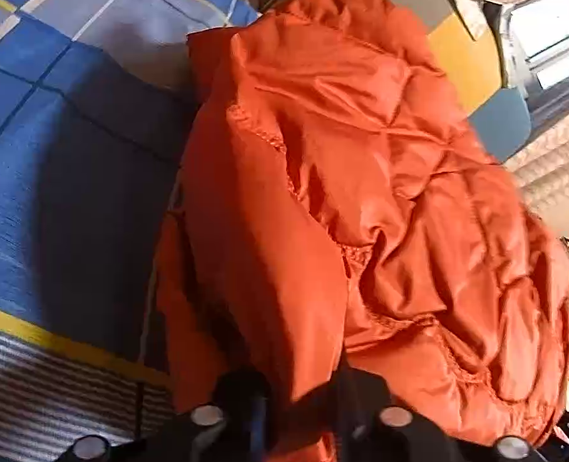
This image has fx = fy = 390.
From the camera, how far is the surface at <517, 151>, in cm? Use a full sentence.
The camera is separated from the surface at <517, 151> by 147.8cm.
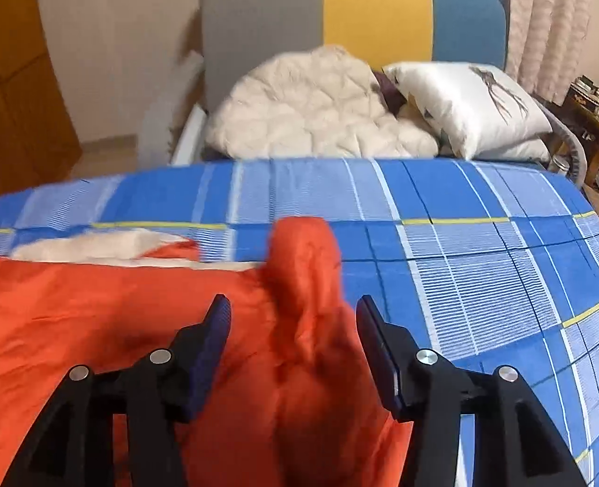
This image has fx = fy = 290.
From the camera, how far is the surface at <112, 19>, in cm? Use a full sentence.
The camera is separated from the surface at <112, 19> by 77.2cm.
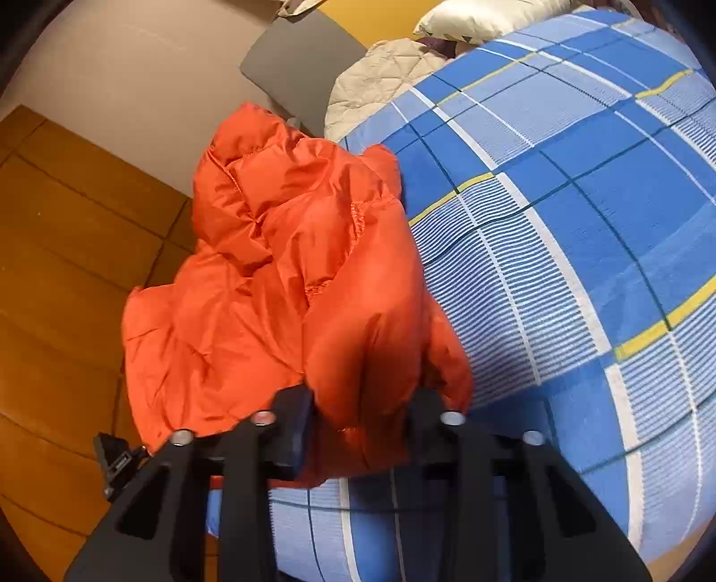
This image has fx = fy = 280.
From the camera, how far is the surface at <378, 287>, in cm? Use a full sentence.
The camera is separated from the surface at <378, 287> by 9.9cm.
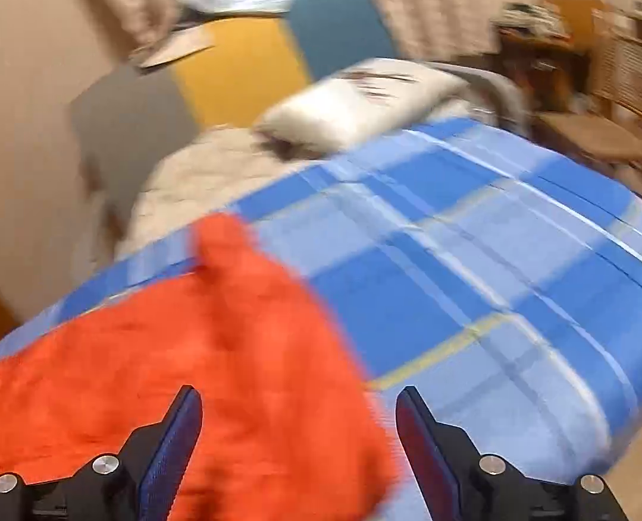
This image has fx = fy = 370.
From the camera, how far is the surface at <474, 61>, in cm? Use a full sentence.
The camera is separated from the surface at <474, 61> by 145.6cm.
